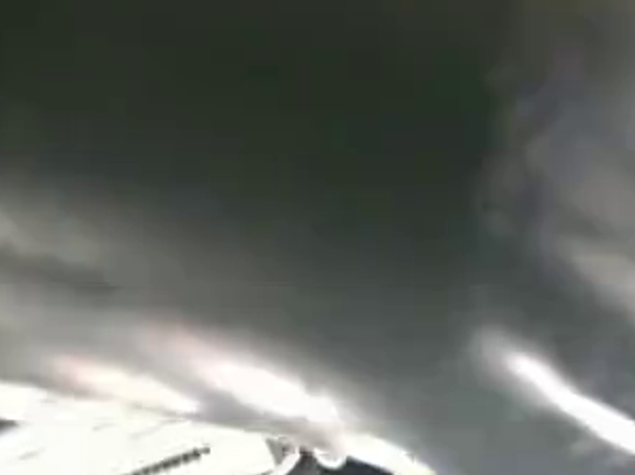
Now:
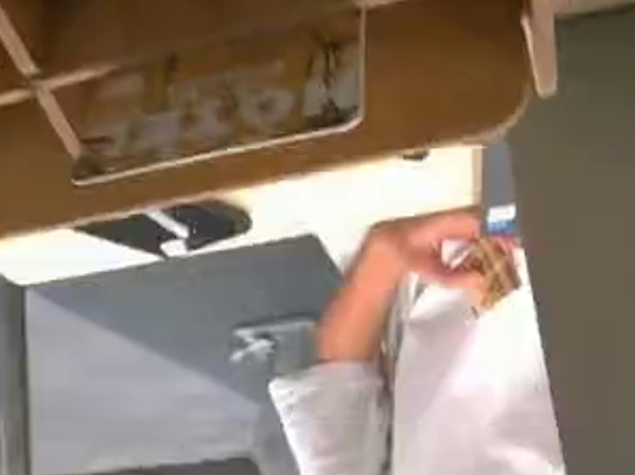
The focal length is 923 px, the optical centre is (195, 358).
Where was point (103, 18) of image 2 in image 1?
out of view
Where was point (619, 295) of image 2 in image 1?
out of view
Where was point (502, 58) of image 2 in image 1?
out of view
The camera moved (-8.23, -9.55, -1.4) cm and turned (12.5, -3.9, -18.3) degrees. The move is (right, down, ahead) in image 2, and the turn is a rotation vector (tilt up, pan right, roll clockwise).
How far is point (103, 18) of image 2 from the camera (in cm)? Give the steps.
Match in image 1: out of view, so can't triangulate
Estimated depth ≈ 17.0 cm
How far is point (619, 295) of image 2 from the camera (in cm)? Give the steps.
Match in image 1: out of view, so can't triangulate
Estimated depth ≈ 29.4 cm
